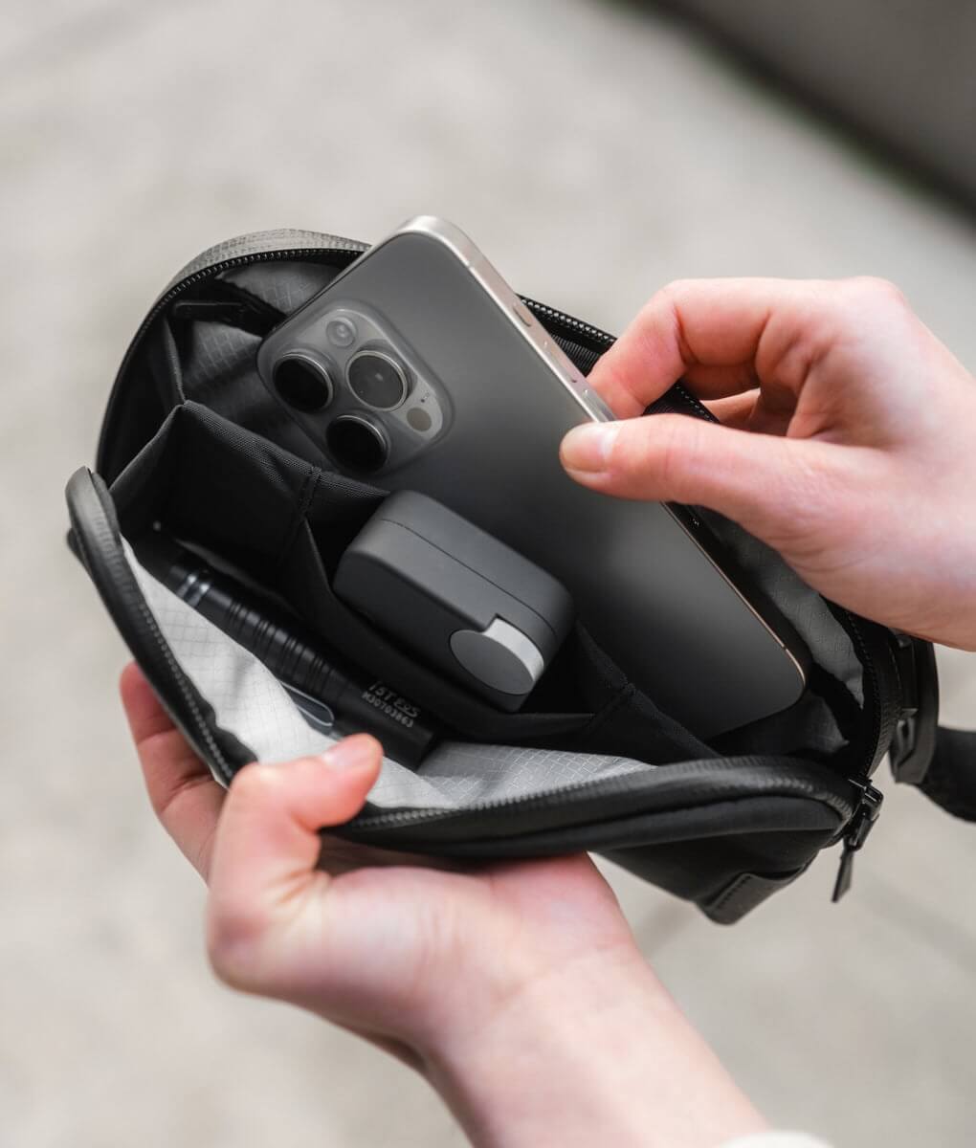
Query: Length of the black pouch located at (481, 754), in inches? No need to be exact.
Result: around 8 inches
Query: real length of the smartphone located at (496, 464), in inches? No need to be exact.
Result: around 6 inches
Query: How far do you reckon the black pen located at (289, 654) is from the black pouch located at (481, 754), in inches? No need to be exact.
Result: around 2 inches
